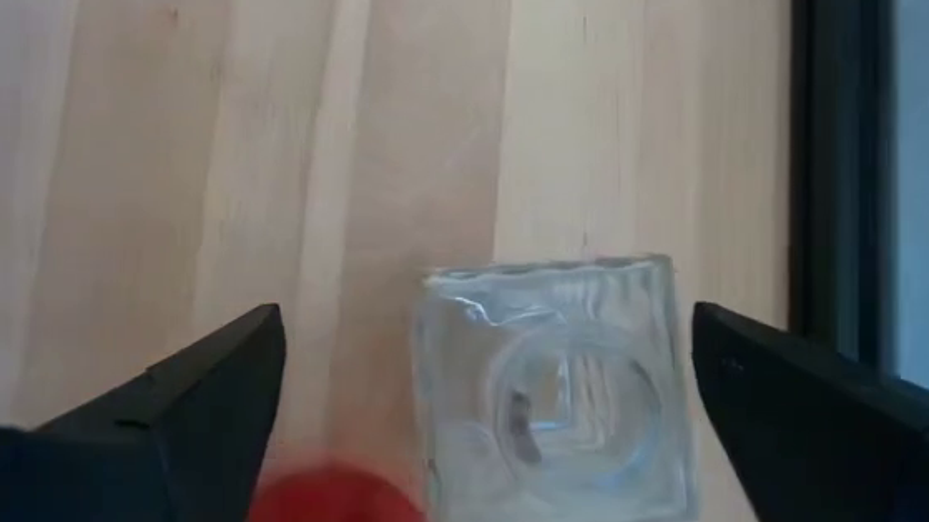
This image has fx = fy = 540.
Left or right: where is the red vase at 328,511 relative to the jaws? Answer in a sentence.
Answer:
Compared with the jaws, the red vase at 328,511 is off to the left.
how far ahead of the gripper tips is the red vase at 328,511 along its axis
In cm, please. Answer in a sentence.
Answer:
The gripper's remaining advance to be level with the red vase at 328,511 is 2.7 centimeters.
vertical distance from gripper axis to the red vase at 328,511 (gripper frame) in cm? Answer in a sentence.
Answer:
In end-effector coordinates, the vertical delta from the gripper's pointing axis to the red vase at 328,511 is 7.4 centimeters down.
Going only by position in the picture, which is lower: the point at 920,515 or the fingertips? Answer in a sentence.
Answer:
In the picture, the point at 920,515 appears lower than the fingertips.
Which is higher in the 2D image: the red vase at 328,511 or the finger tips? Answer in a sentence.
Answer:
The finger tips are higher in the 2D image.
